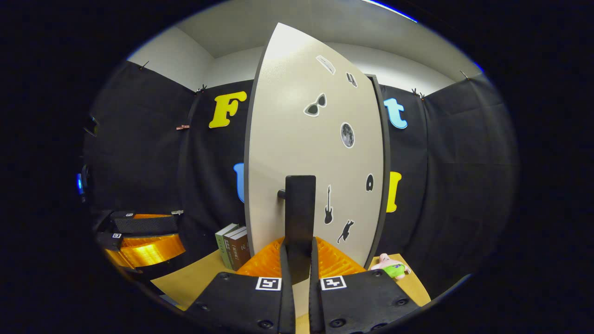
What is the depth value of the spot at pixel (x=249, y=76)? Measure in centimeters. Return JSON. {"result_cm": 101.3}
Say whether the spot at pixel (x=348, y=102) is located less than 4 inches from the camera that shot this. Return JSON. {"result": false}
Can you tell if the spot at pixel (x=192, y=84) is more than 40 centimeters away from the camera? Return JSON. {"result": true}
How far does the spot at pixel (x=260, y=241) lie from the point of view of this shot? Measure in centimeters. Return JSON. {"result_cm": 13.5}
